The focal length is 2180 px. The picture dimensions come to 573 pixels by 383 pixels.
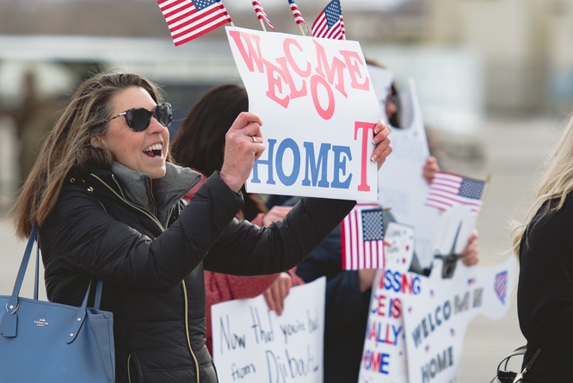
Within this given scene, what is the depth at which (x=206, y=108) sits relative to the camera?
7.77m

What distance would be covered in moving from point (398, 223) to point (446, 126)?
48.8 meters

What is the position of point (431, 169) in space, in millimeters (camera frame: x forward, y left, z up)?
(9132, -607, 94)

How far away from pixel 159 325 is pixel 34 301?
35 cm

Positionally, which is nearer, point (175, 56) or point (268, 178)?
point (268, 178)

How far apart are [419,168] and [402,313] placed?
84cm

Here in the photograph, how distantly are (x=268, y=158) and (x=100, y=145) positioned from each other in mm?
472

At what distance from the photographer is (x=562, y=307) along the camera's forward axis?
6237 millimetres

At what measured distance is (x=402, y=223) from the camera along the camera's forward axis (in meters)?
9.02

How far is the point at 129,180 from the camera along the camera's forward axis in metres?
6.02

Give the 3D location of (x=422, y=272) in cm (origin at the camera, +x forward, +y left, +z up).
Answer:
(888, -56, -33)

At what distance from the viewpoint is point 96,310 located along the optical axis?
223 inches

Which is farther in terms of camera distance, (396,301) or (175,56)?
(175,56)

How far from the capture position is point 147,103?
241 inches

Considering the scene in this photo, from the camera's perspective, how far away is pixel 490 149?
73.6 meters

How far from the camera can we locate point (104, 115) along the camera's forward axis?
6.08 meters

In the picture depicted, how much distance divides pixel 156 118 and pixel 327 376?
2558 mm

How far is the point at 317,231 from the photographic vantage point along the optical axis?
6636mm

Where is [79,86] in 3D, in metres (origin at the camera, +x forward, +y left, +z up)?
(6.23, 0.59, 0.30)

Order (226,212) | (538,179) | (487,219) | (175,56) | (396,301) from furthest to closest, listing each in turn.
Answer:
(175,56)
(487,219)
(396,301)
(538,179)
(226,212)

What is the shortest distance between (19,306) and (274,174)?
2.79 feet

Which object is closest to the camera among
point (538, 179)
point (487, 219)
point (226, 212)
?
point (226, 212)

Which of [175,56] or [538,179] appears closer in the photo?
[538,179]
